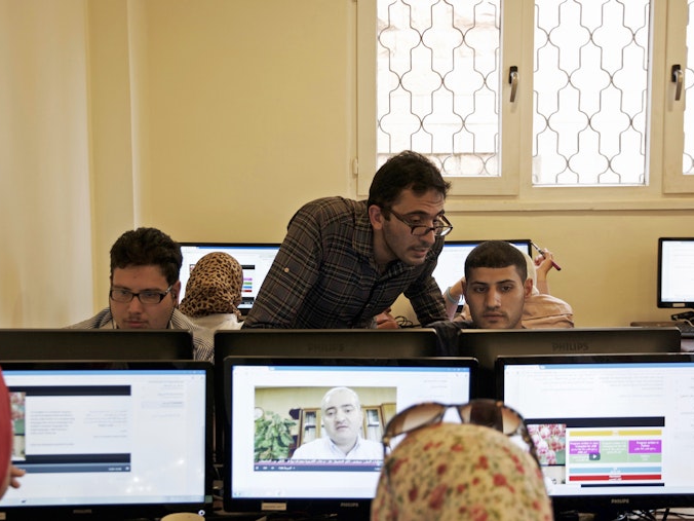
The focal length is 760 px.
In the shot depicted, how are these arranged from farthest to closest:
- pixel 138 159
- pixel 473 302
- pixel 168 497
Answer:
pixel 138 159 > pixel 473 302 > pixel 168 497

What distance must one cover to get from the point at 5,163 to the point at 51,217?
470mm

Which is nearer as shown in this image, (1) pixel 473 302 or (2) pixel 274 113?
(1) pixel 473 302

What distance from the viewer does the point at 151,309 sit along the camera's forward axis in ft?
7.28

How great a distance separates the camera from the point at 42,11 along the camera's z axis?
277 cm

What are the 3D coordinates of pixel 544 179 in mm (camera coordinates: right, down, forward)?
(1102, -452, 4278)

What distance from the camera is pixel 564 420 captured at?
154 cm

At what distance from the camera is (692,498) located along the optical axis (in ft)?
5.15

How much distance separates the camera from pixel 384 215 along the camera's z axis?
90.8 inches

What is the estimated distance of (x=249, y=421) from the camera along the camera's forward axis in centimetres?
151

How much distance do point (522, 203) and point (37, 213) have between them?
2.55 metres

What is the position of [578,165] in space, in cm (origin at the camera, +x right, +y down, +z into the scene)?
(129, -53, 429)

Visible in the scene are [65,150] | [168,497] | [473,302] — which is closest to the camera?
[168,497]

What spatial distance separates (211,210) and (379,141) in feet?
3.26

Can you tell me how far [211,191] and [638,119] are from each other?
2.38 m

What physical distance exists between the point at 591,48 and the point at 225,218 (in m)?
2.22

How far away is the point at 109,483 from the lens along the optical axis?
1.50m

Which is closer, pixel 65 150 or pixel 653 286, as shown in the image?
pixel 65 150

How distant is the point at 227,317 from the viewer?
2.62 metres

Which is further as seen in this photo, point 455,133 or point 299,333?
point 455,133

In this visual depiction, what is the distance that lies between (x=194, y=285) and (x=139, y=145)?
1.41 meters

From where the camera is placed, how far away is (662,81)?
13.7 feet

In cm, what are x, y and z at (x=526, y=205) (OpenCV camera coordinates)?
(98, -30, 418)
